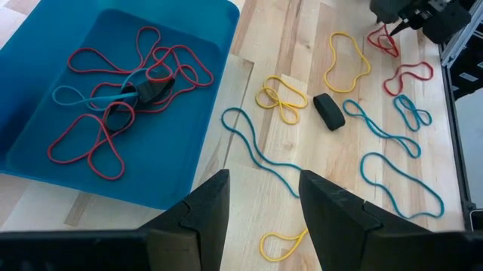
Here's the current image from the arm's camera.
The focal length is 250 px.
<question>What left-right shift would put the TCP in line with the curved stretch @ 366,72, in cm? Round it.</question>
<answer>20 centimeters to the right.</answer>
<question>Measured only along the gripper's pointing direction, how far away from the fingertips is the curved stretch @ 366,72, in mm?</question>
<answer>336 millimeters.</answer>
